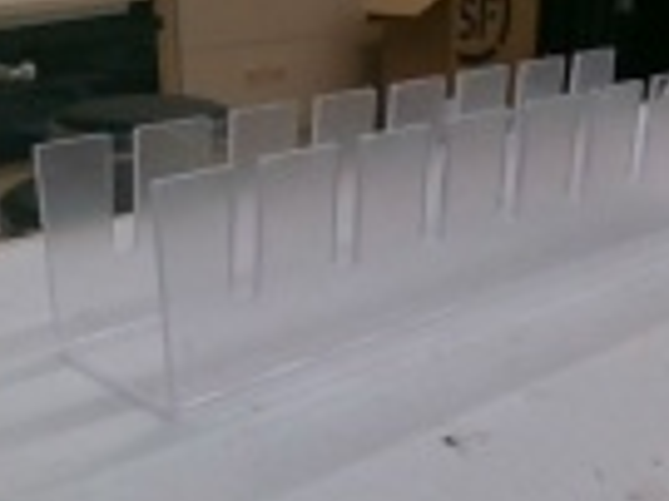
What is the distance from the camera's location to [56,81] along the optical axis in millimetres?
2360

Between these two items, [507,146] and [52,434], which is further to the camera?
[507,146]

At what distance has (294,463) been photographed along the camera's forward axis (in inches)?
10.79

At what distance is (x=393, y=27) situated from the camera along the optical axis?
287.2 centimetres

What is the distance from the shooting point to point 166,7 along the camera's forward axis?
8.374 feet

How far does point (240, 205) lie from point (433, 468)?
3.51 inches

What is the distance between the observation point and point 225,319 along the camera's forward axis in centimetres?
30.3

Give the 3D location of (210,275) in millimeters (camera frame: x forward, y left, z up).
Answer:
(297, 35, -7)

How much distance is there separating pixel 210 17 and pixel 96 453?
2.441 metres

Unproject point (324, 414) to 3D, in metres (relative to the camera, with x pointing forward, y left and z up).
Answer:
(0.302, 0.003, -0.047)

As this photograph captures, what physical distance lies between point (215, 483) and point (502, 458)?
0.246 feet

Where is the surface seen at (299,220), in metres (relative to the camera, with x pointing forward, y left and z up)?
(0.315, 0.011, 0.008)

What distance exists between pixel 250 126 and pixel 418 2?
2505 mm

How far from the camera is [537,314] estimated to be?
375 mm

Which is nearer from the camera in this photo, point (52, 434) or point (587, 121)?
point (52, 434)

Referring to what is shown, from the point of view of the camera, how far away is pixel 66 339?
345 mm

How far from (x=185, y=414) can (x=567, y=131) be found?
0.589 ft

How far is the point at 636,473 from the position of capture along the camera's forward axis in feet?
0.890

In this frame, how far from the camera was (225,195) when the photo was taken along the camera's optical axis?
11.61 inches

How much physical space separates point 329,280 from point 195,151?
0.217 ft
